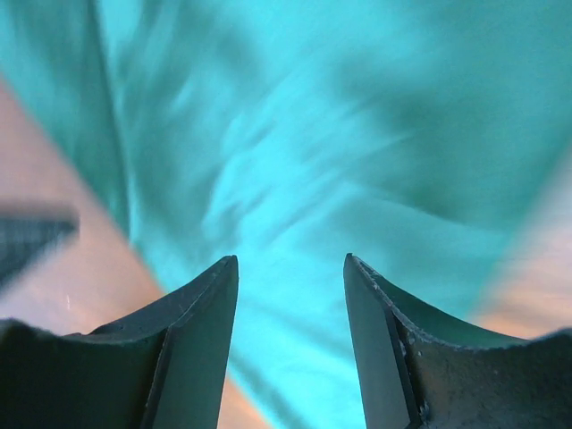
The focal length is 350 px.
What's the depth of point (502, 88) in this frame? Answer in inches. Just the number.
5.3
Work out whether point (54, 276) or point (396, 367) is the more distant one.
point (54, 276)
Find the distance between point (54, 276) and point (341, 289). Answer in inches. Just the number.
14.2
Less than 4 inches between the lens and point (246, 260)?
No.
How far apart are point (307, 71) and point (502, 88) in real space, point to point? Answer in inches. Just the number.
3.2
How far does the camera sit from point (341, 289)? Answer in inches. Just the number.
8.6
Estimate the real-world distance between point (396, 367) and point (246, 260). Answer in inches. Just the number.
7.1
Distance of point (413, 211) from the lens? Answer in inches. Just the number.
6.8
